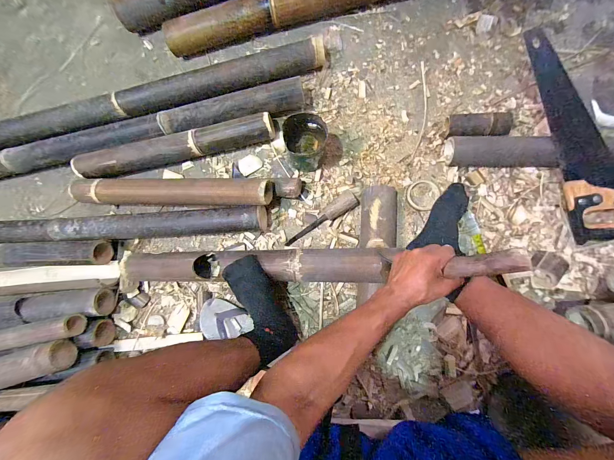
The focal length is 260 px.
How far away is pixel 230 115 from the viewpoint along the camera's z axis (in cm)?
64.1

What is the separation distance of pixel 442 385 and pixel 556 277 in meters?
0.333

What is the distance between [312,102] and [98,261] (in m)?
0.688

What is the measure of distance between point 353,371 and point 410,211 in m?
0.413

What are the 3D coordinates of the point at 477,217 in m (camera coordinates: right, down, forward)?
(0.399, -0.030, 0.613)

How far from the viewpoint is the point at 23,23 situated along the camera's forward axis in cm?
82.7

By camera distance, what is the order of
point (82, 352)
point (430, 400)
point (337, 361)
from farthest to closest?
point (82, 352)
point (430, 400)
point (337, 361)

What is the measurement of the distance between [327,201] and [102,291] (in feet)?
1.994

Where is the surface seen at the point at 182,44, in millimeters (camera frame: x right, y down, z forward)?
(-334, -500, 704)

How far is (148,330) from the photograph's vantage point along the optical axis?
26.78 inches

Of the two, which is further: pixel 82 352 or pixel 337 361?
pixel 82 352

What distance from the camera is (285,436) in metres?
0.239

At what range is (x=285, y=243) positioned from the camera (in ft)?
2.170

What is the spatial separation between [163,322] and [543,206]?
95.0 centimetres

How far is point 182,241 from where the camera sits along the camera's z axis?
698 mm

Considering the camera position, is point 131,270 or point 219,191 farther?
point 131,270

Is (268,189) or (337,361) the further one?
(268,189)

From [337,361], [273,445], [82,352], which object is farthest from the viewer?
[82,352]

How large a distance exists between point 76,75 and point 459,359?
1269mm

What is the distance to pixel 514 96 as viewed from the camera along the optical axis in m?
0.630

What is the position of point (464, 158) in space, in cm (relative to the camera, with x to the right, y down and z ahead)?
(37.1, -16.9, 61.6)

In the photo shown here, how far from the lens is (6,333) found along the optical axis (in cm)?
64.7

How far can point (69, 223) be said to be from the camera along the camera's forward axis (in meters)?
0.669
